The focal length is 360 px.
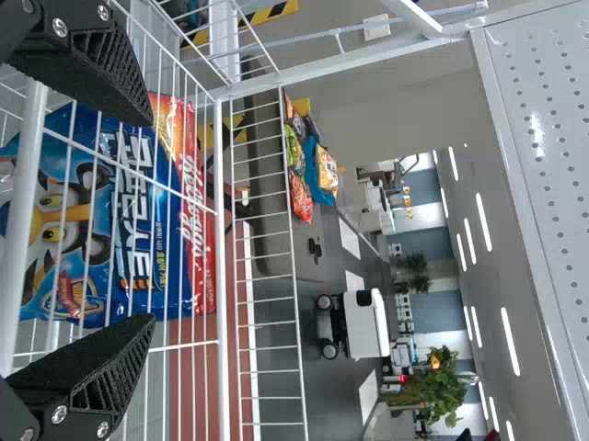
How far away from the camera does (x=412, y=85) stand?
1657 millimetres

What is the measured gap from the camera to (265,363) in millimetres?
2704

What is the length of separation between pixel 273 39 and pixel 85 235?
5.974ft

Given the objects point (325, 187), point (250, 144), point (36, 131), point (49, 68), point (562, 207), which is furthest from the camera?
point (325, 187)

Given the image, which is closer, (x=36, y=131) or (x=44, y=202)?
(x=36, y=131)

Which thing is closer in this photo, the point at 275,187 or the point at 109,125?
the point at 109,125

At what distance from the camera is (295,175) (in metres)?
1.359

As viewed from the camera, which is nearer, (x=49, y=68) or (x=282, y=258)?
(x=49, y=68)

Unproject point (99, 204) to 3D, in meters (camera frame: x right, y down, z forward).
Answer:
(-0.212, -0.015, 0.385)

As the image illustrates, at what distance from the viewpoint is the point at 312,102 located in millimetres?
1793

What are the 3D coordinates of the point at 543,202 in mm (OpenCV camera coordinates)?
(244, -16, 358)

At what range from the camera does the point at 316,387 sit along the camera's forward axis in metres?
3.543

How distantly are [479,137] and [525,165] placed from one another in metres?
1.652

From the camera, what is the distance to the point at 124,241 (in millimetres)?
389

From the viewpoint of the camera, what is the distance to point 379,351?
376.5 cm

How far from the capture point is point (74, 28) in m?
0.102

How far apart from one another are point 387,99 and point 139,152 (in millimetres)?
1541

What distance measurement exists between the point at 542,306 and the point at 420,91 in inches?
60.10

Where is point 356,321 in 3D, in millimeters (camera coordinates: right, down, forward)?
(623, 1108, 3893)

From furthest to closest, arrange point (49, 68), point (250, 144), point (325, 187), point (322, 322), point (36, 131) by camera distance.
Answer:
point (322, 322) > point (325, 187) > point (250, 144) > point (36, 131) > point (49, 68)

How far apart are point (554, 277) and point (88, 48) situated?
15.76 inches

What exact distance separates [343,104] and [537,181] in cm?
151.9

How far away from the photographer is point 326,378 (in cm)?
383.5
